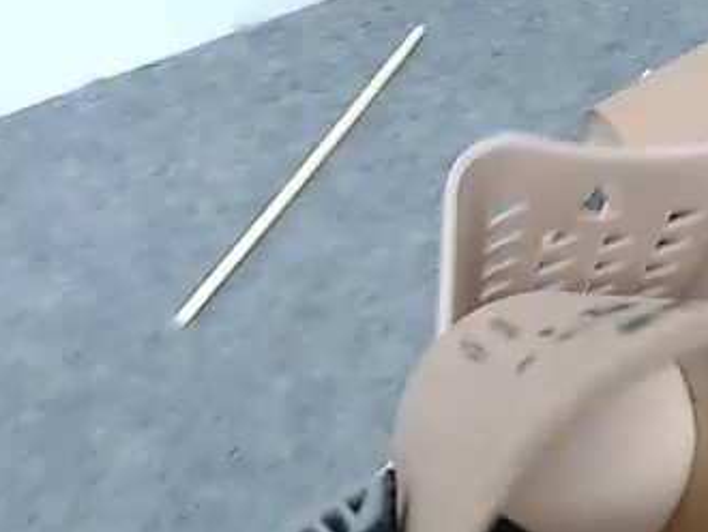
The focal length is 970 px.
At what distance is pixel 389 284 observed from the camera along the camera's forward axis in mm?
421

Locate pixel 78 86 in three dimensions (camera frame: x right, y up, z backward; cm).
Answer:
(-13.6, 8.9, -51.5)

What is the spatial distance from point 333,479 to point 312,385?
0.043 m

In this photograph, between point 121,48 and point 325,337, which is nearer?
point 325,337

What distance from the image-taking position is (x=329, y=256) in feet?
1.426

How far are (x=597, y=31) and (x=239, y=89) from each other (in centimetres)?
18.1

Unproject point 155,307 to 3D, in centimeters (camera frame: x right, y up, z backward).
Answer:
(-8.5, -1.9, -43.4)

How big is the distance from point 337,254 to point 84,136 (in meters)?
0.149

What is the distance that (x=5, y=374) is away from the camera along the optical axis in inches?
16.87

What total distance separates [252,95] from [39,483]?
0.210m

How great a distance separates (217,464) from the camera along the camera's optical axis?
15.31 inches

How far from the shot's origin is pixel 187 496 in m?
0.384

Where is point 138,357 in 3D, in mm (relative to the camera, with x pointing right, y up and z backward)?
(-90, -39, -422)

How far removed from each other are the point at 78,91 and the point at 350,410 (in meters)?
0.233

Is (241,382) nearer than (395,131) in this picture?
Yes

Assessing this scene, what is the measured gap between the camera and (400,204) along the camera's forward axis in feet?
1.456

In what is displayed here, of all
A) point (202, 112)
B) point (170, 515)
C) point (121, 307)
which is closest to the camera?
point (170, 515)

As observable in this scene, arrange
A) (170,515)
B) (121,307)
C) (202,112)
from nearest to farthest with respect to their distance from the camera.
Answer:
(170,515) → (121,307) → (202,112)

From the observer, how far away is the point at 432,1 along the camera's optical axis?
513mm

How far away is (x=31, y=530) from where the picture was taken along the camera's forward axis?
38.8 centimetres

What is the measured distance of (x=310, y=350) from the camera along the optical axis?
1.346 ft

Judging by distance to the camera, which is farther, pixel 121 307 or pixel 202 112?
pixel 202 112

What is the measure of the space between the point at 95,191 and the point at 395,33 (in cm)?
16.7
